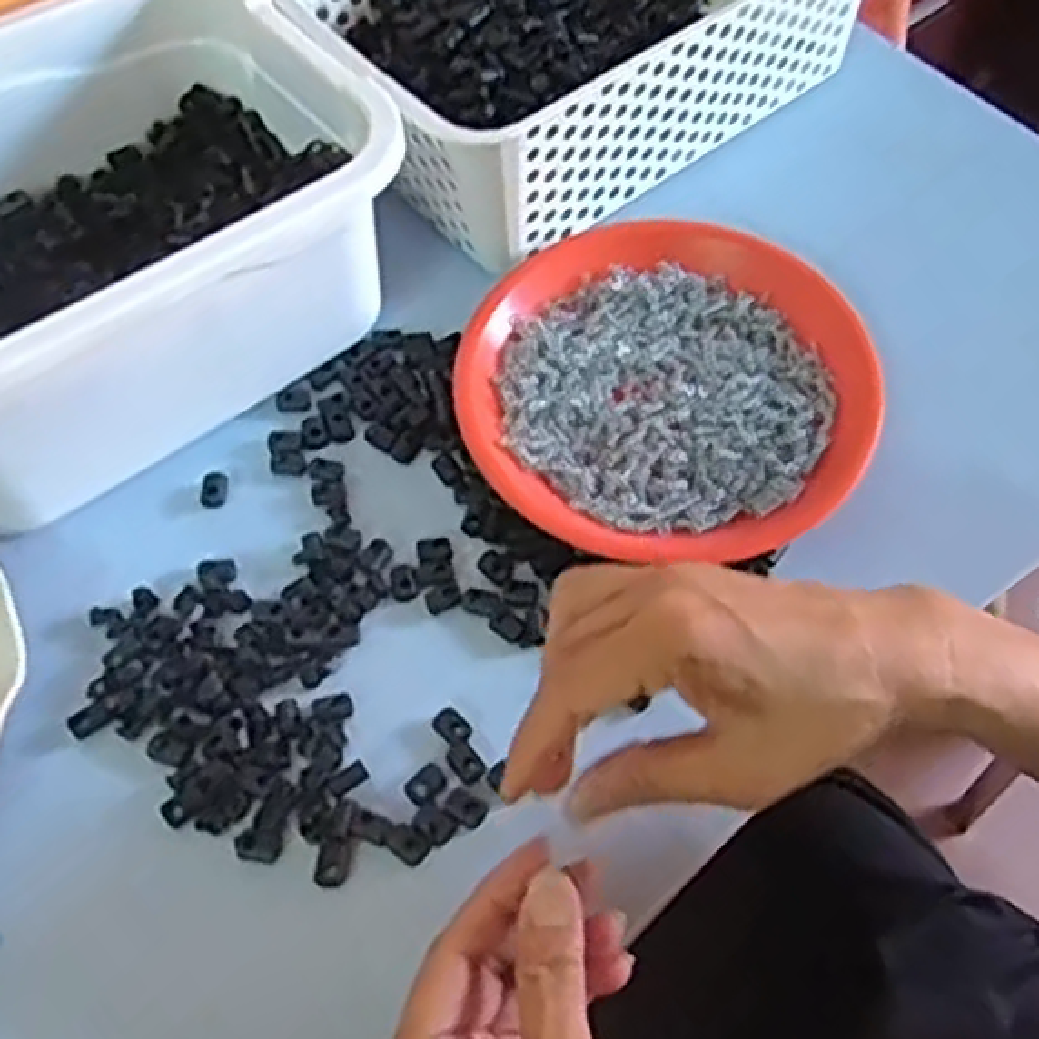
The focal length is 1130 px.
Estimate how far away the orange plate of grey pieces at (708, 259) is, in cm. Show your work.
Edges: (452, 391), (884, 391)
True size ≈ 20.7 cm
Size in pixels = 884 - 452 = 432 px
Distance from the camera = focal length × true size / size in pixels = 1130 × 20.7 / 432 = 54.1 cm
